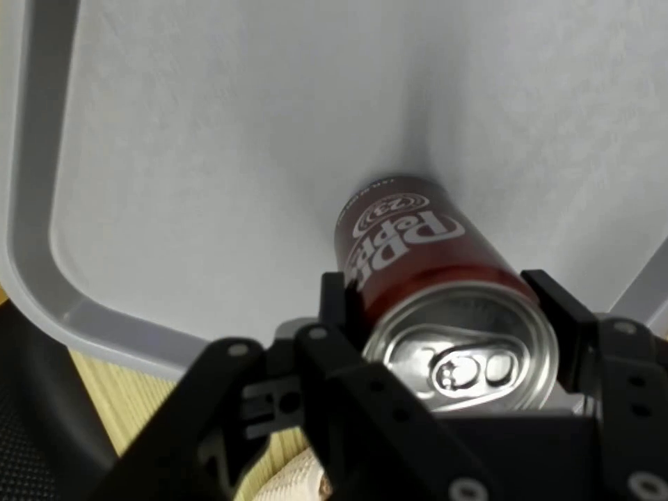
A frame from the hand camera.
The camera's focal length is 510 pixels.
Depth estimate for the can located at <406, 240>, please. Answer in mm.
156

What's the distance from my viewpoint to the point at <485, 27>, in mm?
191

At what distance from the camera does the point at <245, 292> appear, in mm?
254

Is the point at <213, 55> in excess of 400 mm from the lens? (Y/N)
N

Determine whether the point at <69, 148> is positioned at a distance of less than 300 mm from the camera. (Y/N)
Y

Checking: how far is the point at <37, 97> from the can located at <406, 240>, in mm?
159

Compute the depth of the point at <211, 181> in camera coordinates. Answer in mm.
227

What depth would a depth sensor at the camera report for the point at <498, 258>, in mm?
145

